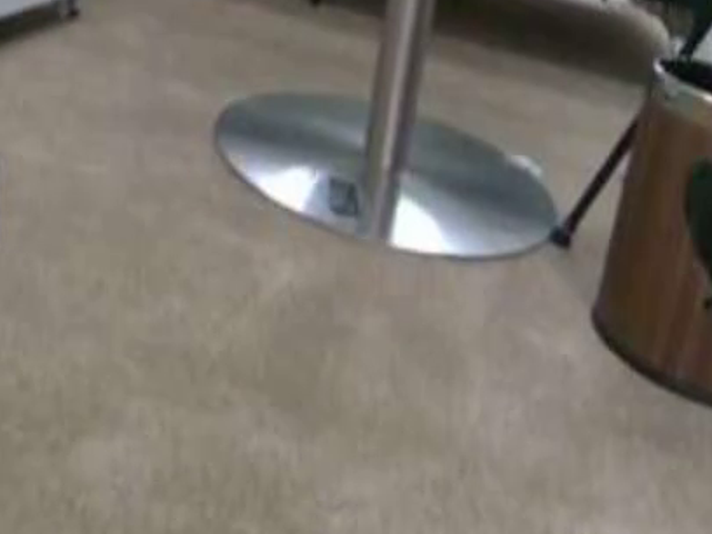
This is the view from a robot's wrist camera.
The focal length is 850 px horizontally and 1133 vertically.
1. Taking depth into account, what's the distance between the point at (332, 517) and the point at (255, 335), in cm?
23.1
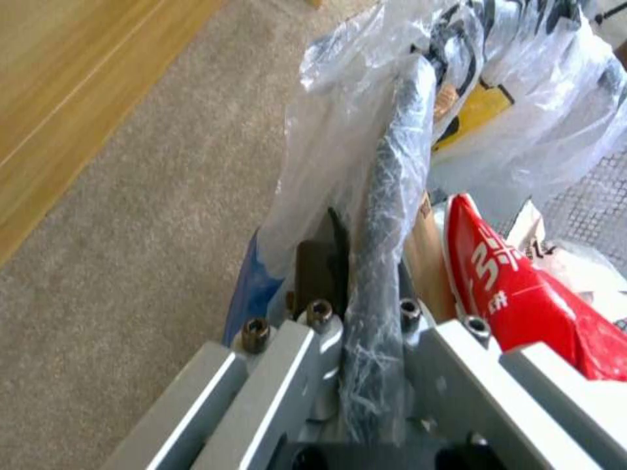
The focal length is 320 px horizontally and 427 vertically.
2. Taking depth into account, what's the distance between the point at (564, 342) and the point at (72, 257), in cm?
44.7
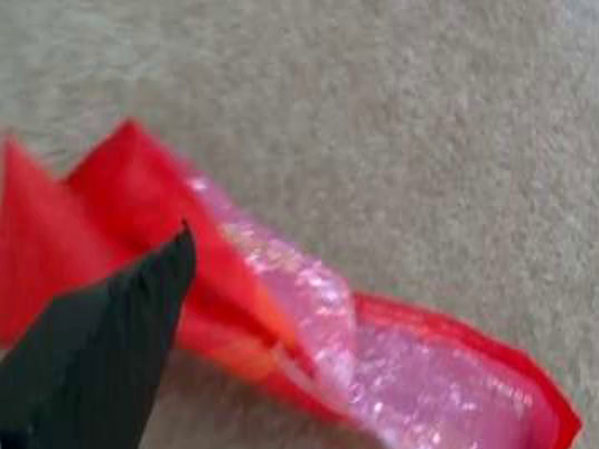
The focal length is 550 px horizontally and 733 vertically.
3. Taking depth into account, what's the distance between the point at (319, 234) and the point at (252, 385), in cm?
6.3
